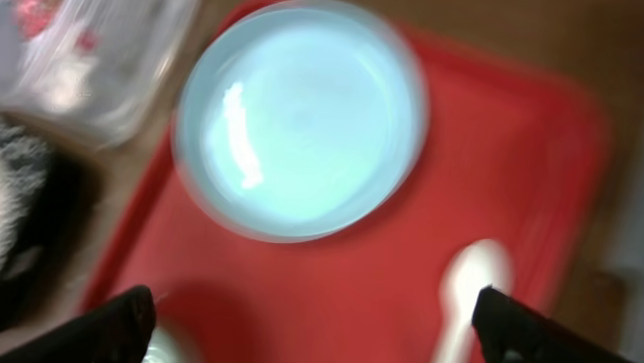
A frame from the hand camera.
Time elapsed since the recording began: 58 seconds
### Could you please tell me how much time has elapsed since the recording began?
58 seconds have elapsed since the recording began.

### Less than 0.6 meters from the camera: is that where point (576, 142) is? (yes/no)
yes

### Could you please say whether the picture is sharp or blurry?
It's quite blurry.

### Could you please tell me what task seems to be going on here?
A gripper seems to be handling or arranging tableware on a tray.

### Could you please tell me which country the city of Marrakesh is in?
Morocco

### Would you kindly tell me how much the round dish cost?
Can't tell from the photo.

